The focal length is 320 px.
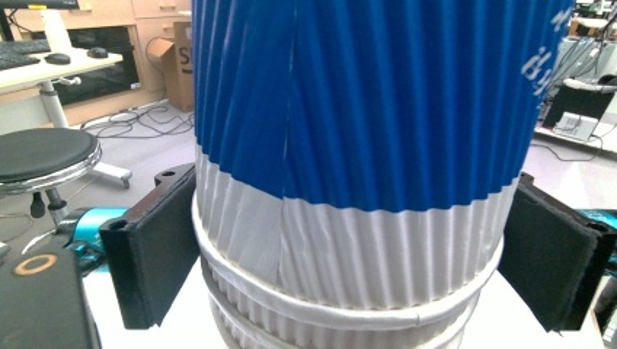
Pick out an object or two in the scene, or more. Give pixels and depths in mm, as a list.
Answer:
- blue cup [364, 131]: 42 mm
- round stool [44, 153]: 868 mm

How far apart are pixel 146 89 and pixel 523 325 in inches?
110.93

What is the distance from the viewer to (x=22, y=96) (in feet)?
4.669

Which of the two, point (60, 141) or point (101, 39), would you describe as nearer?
point (60, 141)

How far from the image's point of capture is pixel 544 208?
69 mm

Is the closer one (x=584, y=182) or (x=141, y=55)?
(x=584, y=182)

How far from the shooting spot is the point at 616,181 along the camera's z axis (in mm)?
1887

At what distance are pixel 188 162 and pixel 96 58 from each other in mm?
708

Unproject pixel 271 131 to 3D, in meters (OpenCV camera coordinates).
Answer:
(-0.005, -0.006, 0.044)

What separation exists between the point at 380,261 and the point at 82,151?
3.513 ft

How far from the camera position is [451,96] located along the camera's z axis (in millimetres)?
41

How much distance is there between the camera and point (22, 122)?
145.4 centimetres

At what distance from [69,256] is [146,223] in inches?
0.61

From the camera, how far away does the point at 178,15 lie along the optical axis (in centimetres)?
251.3

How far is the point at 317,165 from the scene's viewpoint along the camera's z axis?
4.4 cm

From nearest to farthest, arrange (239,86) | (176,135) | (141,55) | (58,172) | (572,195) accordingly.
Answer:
(239,86), (58,172), (572,195), (176,135), (141,55)

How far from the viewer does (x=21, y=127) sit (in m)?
1.456

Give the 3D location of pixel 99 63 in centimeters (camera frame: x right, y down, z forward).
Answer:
(-84.9, -45.1, 127.2)
